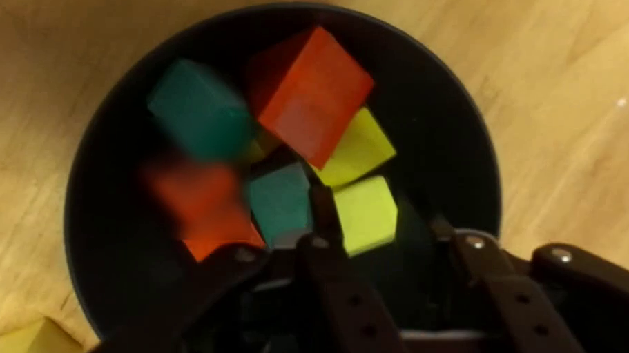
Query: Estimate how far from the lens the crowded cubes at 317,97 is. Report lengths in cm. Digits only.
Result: 18.5
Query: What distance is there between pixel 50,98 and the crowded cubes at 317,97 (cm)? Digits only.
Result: 12.7
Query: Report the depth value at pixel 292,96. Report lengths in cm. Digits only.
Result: 17.9
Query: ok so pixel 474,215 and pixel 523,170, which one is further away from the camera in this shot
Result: pixel 523,170
